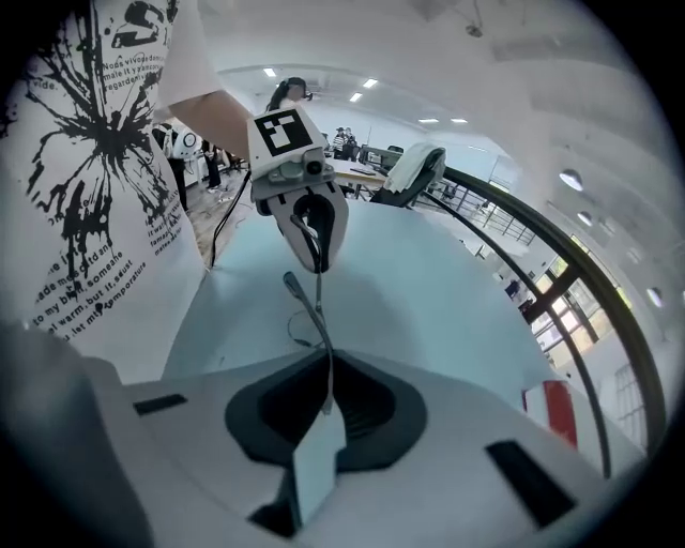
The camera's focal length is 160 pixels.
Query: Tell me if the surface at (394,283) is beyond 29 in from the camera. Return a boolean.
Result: false
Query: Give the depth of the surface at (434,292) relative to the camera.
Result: Looks like 0.325 m.
